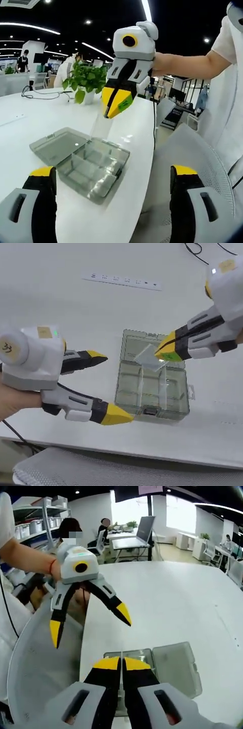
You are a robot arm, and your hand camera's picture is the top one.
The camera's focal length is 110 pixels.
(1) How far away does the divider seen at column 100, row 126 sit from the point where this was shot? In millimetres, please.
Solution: 159 mm
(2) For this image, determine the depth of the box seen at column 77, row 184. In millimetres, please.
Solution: 151 mm
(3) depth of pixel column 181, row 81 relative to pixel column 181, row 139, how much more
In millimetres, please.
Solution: 4497 mm
